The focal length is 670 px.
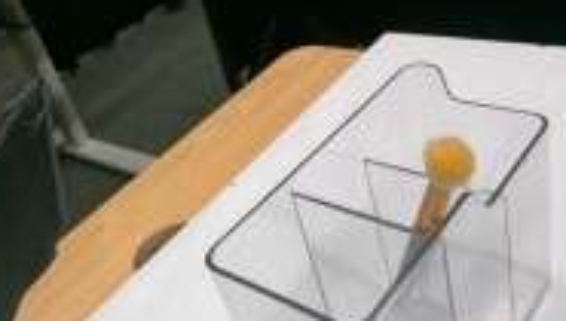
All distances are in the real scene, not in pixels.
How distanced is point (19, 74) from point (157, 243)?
1.452 metres

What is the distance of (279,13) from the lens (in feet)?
4.589

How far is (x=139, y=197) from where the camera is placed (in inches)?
18.36

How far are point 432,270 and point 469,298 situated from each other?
1.42 inches

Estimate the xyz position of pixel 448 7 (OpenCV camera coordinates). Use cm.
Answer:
(30.3, -28.0, 119.6)

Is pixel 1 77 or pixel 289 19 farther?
pixel 1 77

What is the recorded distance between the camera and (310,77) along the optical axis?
1.790ft

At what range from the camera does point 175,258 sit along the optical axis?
374 mm

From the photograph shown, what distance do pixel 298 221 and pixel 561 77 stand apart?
26.6cm

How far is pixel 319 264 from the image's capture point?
248mm

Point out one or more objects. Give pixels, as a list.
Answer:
- organizer [383, 291]

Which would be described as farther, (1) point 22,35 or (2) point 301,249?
(1) point 22,35

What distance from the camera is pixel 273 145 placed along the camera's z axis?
445 millimetres

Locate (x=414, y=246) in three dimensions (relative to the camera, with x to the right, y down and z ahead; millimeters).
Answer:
(41, 27, 207)

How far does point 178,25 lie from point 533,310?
234.7cm

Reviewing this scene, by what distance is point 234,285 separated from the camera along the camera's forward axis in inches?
7.90

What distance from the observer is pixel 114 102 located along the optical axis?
6.883ft

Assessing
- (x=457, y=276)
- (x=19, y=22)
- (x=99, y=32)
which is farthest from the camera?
(x=99, y=32)
